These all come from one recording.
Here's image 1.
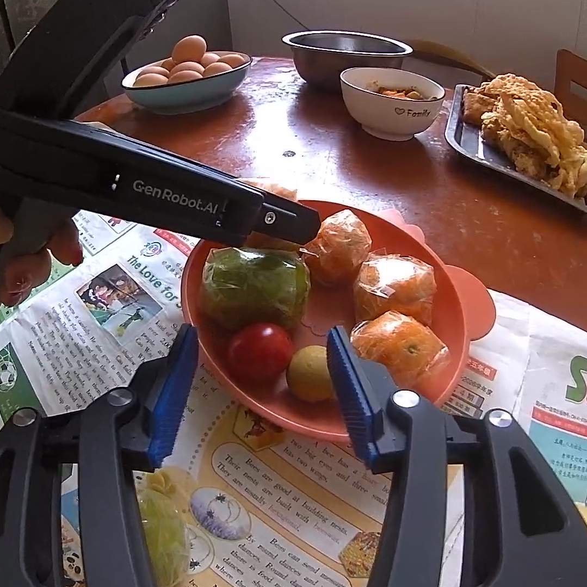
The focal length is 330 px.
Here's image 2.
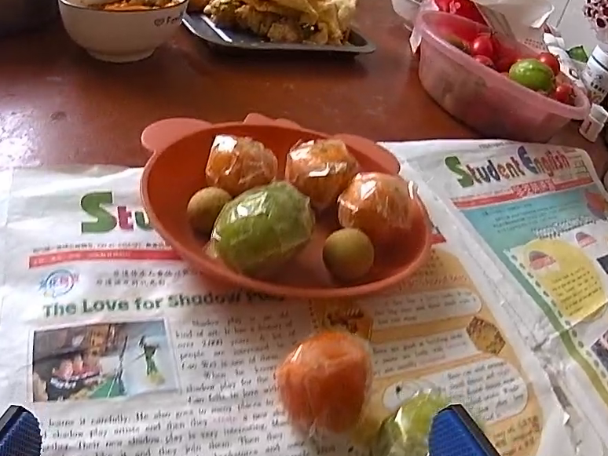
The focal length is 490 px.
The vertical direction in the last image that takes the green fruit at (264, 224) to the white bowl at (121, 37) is up.
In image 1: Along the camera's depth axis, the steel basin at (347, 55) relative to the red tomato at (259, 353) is farther.
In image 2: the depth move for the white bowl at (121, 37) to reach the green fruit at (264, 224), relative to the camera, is closer
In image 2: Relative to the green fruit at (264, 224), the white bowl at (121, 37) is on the left in the image.
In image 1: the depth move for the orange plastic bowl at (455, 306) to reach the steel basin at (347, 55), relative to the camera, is farther
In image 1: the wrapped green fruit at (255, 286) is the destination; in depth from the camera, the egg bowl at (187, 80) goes closer
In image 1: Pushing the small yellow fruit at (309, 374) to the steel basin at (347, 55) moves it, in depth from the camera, farther
